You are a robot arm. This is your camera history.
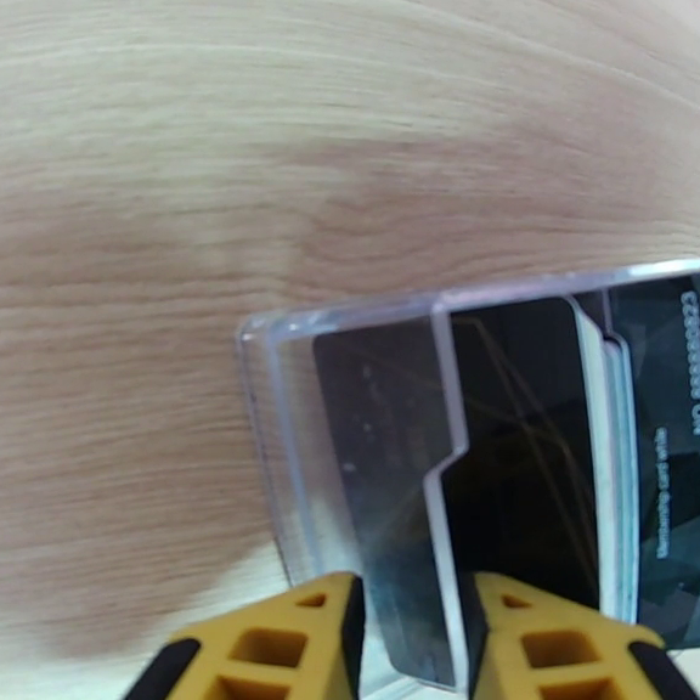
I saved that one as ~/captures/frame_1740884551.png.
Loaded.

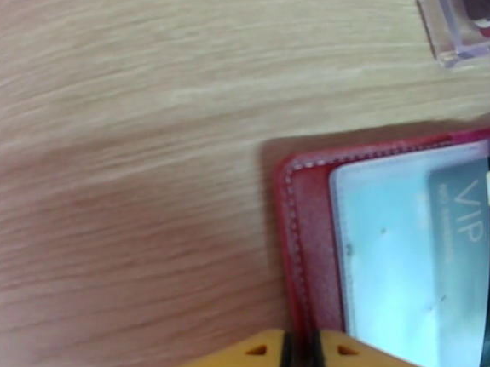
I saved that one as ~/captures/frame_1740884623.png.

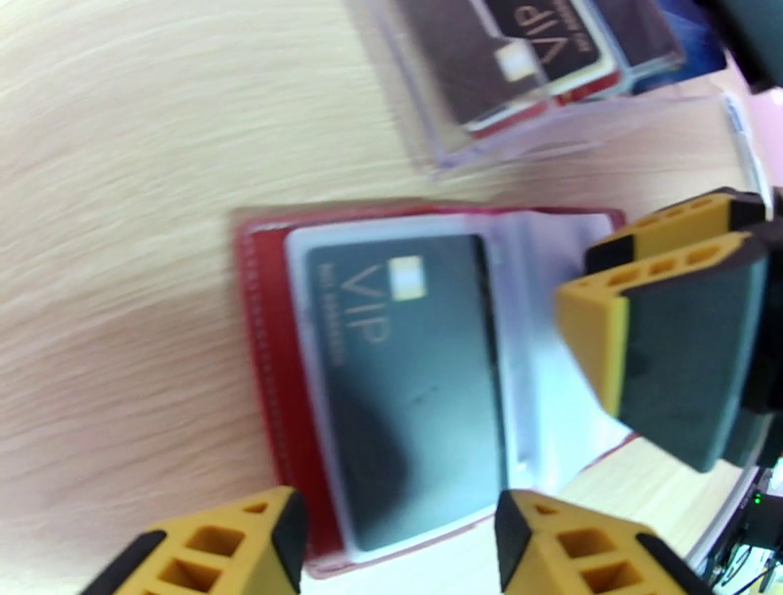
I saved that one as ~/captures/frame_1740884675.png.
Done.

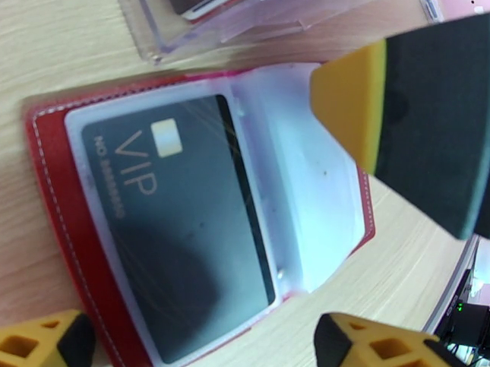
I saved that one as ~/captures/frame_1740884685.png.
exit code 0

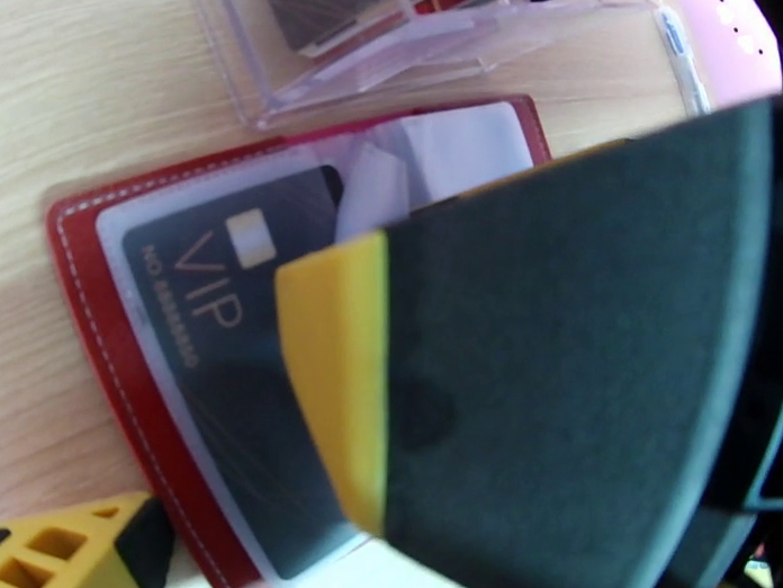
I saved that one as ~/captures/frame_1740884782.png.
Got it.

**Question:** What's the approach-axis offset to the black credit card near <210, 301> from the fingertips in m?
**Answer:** 0.024

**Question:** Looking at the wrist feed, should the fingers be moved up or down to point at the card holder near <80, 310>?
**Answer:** up

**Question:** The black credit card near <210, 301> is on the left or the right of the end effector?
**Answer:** left

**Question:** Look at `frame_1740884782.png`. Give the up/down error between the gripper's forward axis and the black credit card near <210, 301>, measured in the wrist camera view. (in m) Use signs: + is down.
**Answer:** -0.040

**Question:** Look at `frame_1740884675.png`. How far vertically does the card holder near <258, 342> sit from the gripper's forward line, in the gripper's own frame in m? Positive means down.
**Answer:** -0.029

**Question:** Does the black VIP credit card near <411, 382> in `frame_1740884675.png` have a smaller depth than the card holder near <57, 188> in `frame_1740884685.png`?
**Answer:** no

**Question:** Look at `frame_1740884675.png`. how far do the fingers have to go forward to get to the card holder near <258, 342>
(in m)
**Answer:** 0.028

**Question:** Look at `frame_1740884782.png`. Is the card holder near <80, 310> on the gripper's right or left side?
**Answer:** left

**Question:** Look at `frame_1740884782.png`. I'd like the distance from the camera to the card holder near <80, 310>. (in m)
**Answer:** 0.082

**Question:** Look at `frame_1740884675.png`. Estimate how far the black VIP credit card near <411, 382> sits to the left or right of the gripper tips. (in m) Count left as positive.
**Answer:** -0.002

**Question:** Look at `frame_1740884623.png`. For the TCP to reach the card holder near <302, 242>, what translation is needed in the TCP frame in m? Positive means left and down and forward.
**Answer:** [+0.001, -0.025, +0.014]

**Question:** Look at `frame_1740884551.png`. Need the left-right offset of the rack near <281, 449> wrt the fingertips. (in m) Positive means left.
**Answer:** +0.029

